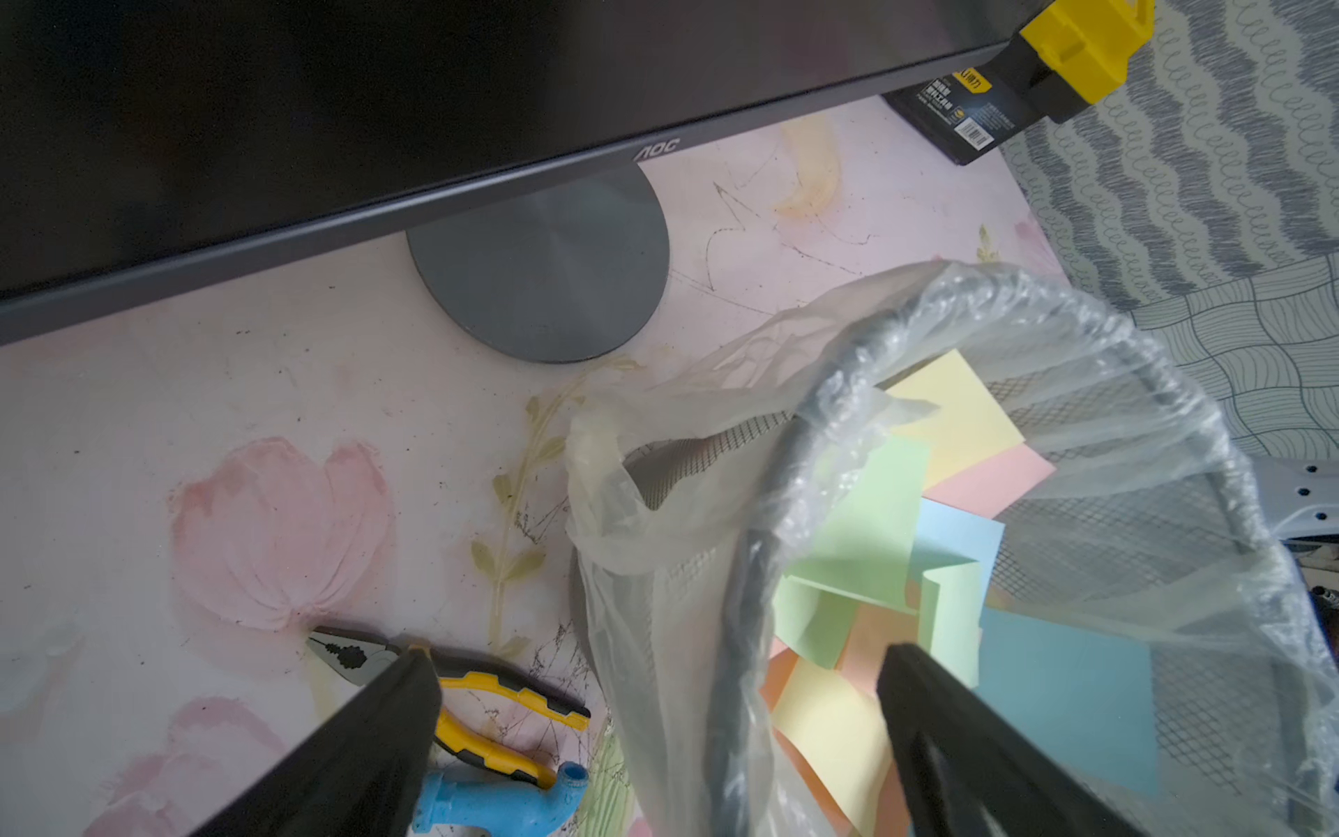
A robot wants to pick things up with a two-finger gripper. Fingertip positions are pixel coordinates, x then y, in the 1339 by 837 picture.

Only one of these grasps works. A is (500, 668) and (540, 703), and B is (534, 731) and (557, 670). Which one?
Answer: B

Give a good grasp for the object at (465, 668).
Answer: [[507, 716], [533, 656]]

